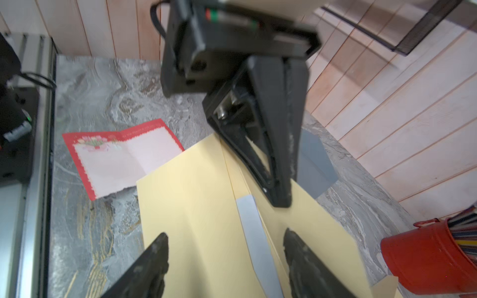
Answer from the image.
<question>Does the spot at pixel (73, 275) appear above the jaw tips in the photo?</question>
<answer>no</answer>
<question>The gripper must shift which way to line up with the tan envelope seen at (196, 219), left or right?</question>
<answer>left</answer>
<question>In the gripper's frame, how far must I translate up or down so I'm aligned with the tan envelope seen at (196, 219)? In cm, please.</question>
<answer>down: 2.1</answer>
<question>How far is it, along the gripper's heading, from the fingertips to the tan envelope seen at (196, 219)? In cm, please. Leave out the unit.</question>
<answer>3.4</answer>
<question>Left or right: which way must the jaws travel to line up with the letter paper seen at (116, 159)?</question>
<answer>left</answer>
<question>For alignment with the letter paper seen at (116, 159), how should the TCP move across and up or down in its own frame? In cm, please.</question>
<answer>left: 19.2, then down: 5.5</answer>
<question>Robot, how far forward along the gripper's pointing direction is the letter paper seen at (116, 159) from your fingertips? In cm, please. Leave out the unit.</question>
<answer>17.7</answer>
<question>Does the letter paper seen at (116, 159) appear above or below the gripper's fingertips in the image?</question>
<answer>above</answer>
